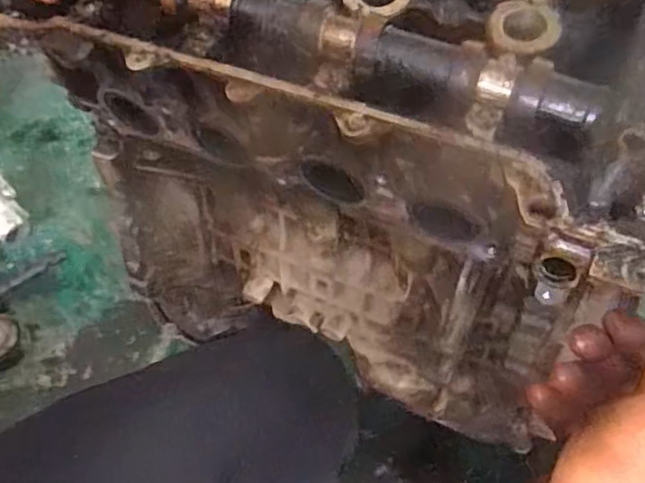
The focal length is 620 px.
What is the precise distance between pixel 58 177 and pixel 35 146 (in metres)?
0.09

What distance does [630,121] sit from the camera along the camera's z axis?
0.925ft

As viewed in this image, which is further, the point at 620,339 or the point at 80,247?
the point at 80,247

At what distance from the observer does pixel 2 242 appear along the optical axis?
0.93 metres

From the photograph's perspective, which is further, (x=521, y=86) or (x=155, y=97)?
(x=155, y=97)

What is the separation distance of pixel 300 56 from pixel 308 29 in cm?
1.6

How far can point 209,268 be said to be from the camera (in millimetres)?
665

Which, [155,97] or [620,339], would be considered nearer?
[620,339]

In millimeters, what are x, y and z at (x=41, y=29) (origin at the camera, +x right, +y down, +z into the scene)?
(-179, -135, 404)

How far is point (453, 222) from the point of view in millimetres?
391

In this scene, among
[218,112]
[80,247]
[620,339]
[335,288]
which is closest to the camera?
[620,339]

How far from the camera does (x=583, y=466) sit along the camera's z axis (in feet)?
0.78

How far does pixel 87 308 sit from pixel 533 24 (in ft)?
2.38

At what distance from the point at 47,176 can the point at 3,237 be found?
5.96 inches

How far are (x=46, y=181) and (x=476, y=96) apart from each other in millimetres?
882

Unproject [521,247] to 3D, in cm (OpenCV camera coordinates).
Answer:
(12.6, 0.4, 39.0)

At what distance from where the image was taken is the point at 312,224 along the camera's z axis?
50.7 centimetres

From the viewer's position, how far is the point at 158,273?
655mm

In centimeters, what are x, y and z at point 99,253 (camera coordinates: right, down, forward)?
(-32.6, 1.7, 91.7)

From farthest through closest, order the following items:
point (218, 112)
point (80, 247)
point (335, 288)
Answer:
point (80, 247), point (335, 288), point (218, 112)

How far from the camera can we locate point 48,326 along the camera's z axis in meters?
0.85

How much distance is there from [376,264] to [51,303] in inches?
21.41

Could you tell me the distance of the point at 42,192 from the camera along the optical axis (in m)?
1.01
